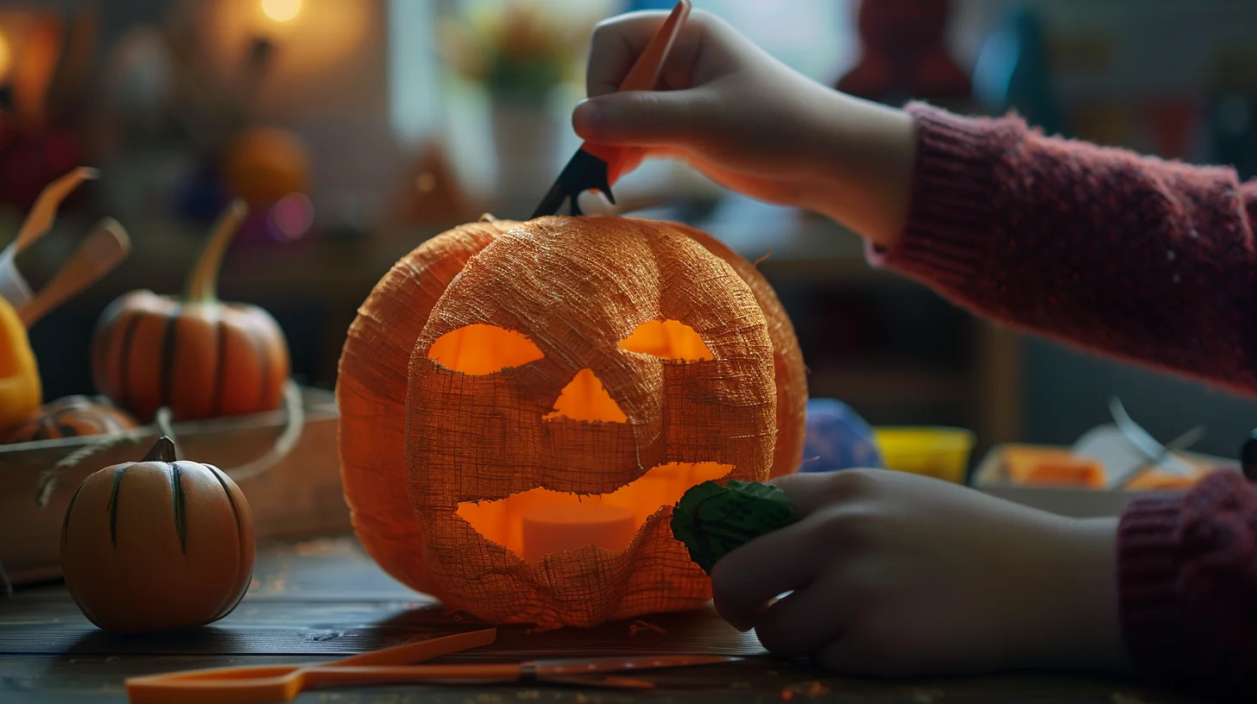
What's the actual width across the striped mini pumpkin seen at (190,347)? I'd put it at 107 mm.
I'd like the distance from the camera to the green painted craft piece. Close to 590 mm.
Need to know how long the knit sweater cuff seen at (1152,583) is before moving on. Probably 63 mm.
